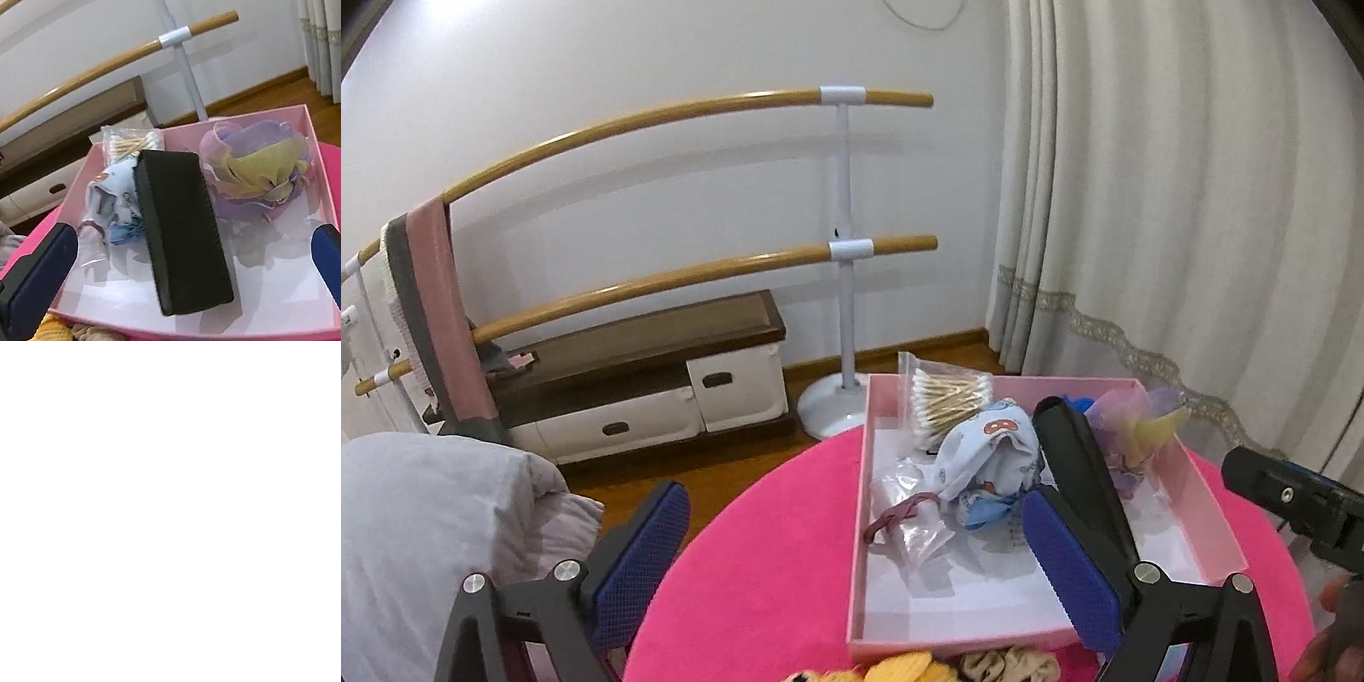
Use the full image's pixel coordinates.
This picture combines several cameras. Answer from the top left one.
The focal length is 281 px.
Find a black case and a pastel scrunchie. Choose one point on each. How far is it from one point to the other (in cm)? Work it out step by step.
Black case: at (182, 226), depth: about 20.9 cm
Pastel scrunchie: at (254, 172), depth: about 21.6 cm
Gap in the image plane: about 7.0 cm
Depth gap = 21.6 - 20.9 = 0.7 cm
Total distance = sqrt(gap in the image plane^2 + depth gap^2) = sqrt(7.0^2 + 0.7^2) = 7.0 cm
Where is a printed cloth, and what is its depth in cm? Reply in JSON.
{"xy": [110, 199], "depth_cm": 24.9}
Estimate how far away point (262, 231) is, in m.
0.243
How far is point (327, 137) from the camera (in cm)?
128.2
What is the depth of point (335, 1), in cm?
98.8
